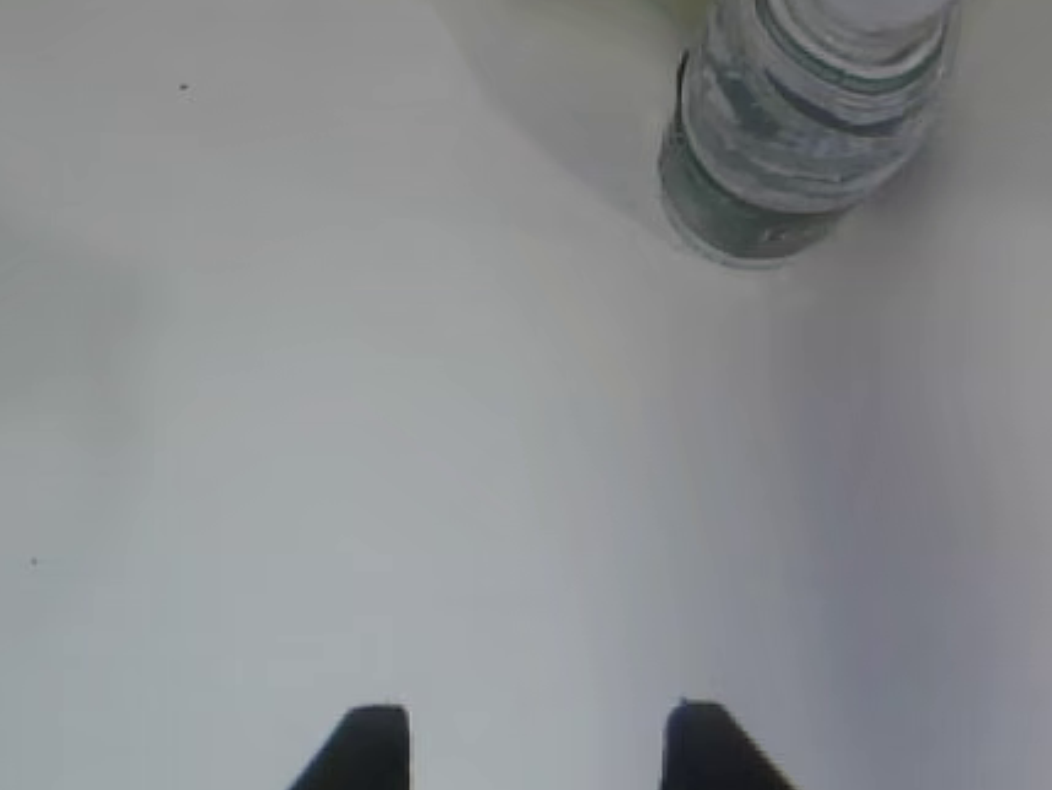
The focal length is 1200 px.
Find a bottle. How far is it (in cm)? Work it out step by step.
Pixel: (812, 79)
Endpoints: (696, 41), (931, 118)
Size in pixels = √((931 − 696)² + (118 − 41)²) = 247 px
Physical size ≈ 5.7 cm
Distance = focal length × physical size ÷ size in pixels = 1200 × 5.7 ÷ 247 = 27.7 cm
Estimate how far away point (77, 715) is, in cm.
39.6
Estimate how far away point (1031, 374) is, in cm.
38.3
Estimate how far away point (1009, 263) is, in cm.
38.4
